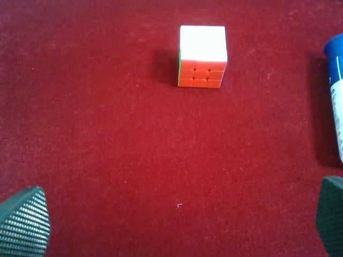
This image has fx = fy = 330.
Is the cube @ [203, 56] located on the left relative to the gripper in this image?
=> No.
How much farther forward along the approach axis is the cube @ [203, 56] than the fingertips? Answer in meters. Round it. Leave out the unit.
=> 0.29
